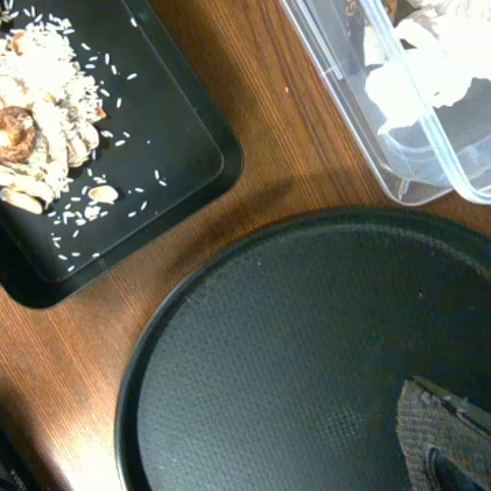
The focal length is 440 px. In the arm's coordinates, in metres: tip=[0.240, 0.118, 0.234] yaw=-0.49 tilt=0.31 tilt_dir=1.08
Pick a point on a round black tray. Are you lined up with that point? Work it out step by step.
Round black tray: at (359, 299)
Where the gripper would land: (185, 243)
Offset right in the picture ~ 0.135 m
Offset up in the picture ~ -0.043 m
Picture right, in the arm's axes = (cos(yaw), sin(yaw)) = (cos(-0.49), sin(-0.49)) = (0.882, -0.471)
Picture up, in the arm's axes = (-sin(yaw), cos(yaw)) = (0.471, 0.882)
Move = offset right * picture right + offset up * picture up = 0.135 * (0.882, -0.471) + (-0.043) * (0.471, 0.882) = (0.099, -0.102) m
New position = tip + move = (0.240, 0.118) + (0.099, -0.102) = (0.339, 0.016) m
Length of the move = sqrt(0.099**2 + (-0.102)**2) = 0.142 m
Lined up (within 0.02 m)? 0.142 >= 0.02, so no
